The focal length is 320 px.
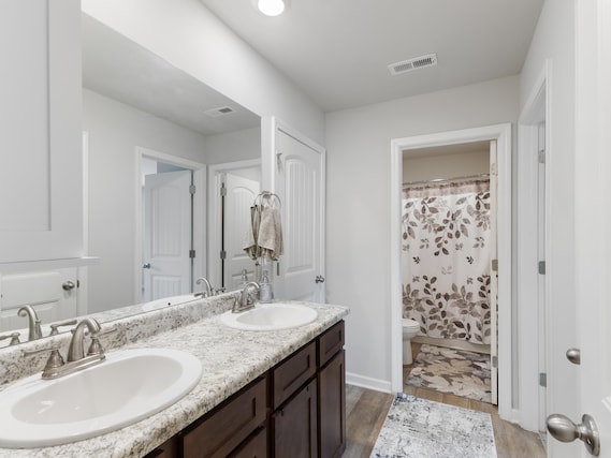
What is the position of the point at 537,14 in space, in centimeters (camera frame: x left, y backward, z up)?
(-117, -161, 108)

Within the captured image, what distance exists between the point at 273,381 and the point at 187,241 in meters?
0.79

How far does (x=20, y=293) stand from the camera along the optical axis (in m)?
0.97

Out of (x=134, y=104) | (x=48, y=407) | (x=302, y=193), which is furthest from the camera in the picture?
(x=302, y=193)

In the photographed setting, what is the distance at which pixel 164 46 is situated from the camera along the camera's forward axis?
1.38 metres

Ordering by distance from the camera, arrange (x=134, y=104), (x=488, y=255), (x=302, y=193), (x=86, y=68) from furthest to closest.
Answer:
1. (x=488, y=255)
2. (x=302, y=193)
3. (x=134, y=104)
4. (x=86, y=68)

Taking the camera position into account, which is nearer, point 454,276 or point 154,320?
point 154,320

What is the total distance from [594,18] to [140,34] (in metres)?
1.42

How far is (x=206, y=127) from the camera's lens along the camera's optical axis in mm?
1649

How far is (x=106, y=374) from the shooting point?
96cm

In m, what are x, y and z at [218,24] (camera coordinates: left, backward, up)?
(0.45, -1.68, 1.07)

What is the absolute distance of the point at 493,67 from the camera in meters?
2.09

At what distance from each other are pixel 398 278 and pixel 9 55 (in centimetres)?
239

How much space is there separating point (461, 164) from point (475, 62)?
171cm

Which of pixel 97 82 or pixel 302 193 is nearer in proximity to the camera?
pixel 97 82

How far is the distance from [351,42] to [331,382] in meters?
1.89

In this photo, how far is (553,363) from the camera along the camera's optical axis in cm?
141

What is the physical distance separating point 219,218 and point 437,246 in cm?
267

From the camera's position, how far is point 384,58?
2.02 meters

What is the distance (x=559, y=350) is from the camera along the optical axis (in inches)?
52.3

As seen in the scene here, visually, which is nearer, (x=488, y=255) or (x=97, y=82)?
(x=97, y=82)

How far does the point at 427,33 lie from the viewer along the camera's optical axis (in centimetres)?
178

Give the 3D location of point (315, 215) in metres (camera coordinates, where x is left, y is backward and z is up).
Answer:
(-0.08, -2.65, 0.12)
